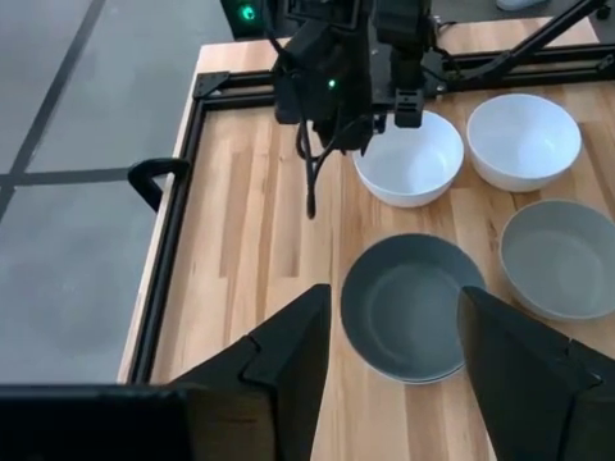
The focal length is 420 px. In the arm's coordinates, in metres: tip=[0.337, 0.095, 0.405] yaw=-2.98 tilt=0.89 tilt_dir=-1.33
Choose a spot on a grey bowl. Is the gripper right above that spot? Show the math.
Grey bowl: pixel (410, 273)
Spot straight below the gripper: (409, 439)
Error right in the picture ≈ 0.012 m
Error up in the picture ≈ 0.180 m
Picture right, in the arm's axes = (cos(yaw), sin(yaw)) = (cos(-2.98), sin(-2.98)) = (-0.987, -0.161)
Picture up, in the arm's axes = (-sin(yaw), cos(yaw)) = (0.161, -0.987)
Move = error right × picture right + error up × picture up = 0.012 × (-0.987, -0.161) + 0.180 × (0.161, -0.987) = (0.017, -0.180) m
Target = tip + move = (0.337, 0.095) + (0.017, -0.180) = (0.354, -0.085) m
Distance to move = √(0.017² + (-0.180)²) = 0.181 m
Lined up (within 0.02 m)? 0.181 ≥ 0.02, so no
